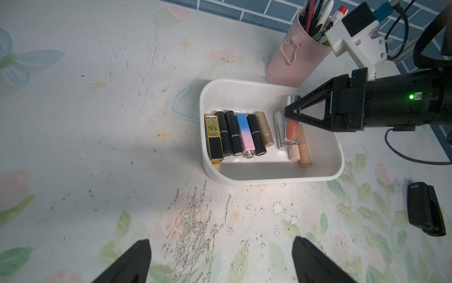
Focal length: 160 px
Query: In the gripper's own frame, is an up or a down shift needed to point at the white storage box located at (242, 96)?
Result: up
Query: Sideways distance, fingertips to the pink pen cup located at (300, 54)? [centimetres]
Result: right: 15.2cm
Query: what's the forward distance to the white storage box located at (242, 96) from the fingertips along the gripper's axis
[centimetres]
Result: roughly 24.9cm
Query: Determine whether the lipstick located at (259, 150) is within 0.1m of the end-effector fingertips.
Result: no
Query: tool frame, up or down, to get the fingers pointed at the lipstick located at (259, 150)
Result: down
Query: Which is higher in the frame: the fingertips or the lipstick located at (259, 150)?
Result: the lipstick located at (259, 150)
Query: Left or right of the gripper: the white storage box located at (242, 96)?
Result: right
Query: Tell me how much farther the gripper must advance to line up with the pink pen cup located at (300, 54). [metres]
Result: roughly 0.284m
